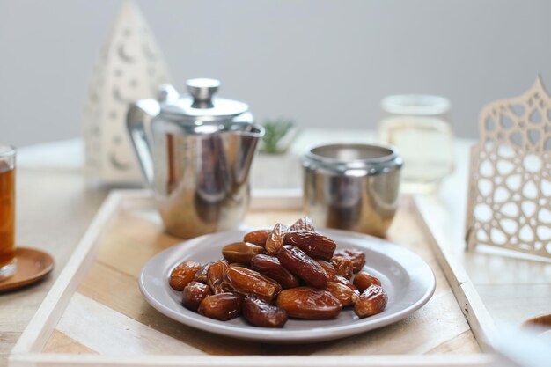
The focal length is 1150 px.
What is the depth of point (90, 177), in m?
1.166
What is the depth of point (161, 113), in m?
0.957
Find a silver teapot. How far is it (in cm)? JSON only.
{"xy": [195, 157], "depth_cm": 94.3}
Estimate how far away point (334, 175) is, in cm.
94.9
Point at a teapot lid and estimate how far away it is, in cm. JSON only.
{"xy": [200, 101], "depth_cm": 95.0}
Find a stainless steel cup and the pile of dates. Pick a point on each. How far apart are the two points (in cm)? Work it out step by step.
Stainless steel cup: pixel (352, 187), depth ≈ 94.8 cm
Pile of dates: pixel (279, 278), depth ≈ 79.3 cm
Difference across the image ≈ 8.7 cm
Depth difference = 94.8 - 79.3 = 15.5 cm
Total distance = √(difference across the image² + depth difference²) = √(8.7² + 15.5²) = 17.8 cm
